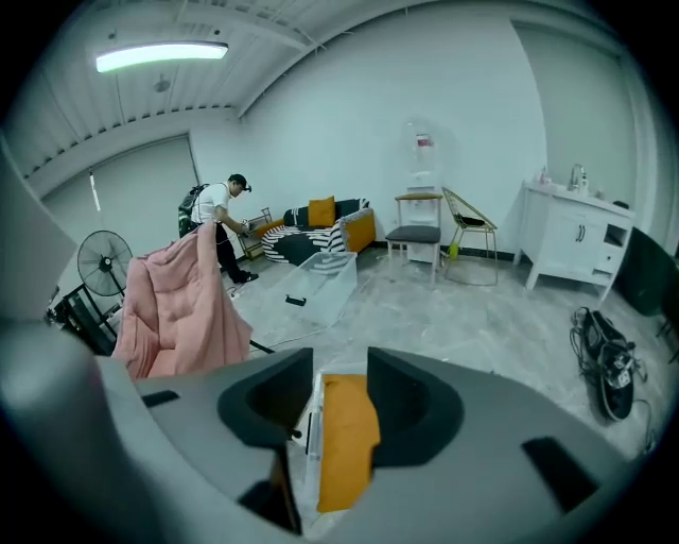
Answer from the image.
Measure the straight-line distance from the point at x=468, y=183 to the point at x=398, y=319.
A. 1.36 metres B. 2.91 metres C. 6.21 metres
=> A
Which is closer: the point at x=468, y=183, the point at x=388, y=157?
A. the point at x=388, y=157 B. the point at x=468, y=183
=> B
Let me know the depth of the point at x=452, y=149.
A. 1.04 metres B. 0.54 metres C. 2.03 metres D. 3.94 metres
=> A
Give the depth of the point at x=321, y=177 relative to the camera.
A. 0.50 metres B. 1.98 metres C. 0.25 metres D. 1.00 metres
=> B
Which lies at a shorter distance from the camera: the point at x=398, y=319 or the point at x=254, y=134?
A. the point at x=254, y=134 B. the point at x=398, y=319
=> B
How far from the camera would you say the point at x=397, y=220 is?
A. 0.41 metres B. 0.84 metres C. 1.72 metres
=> C
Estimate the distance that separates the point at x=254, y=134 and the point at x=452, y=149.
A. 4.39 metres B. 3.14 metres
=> B
